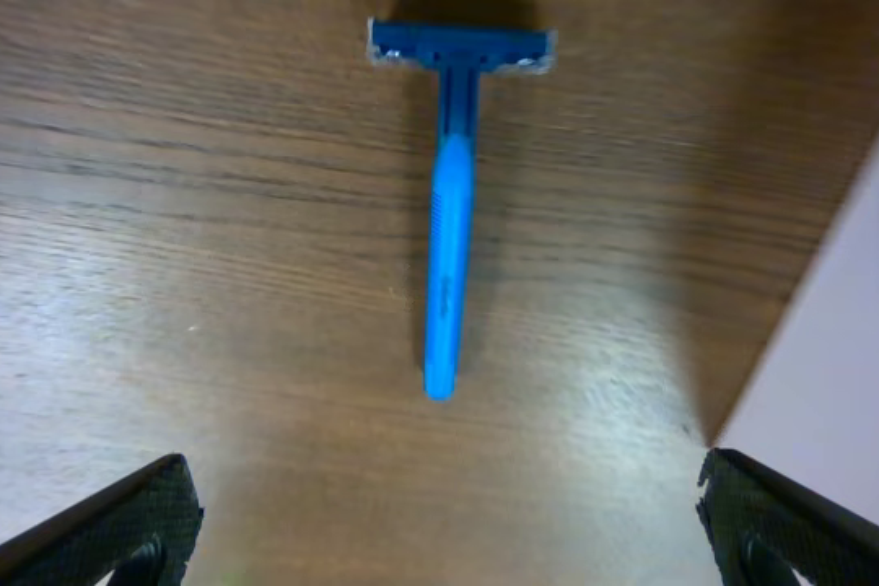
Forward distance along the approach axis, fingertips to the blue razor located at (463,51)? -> 2.4 in
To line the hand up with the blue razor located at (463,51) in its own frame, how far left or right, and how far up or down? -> 0.1 in right, then 2.7 in up
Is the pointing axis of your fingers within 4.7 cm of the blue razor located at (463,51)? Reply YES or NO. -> NO
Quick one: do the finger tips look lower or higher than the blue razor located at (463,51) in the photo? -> lower
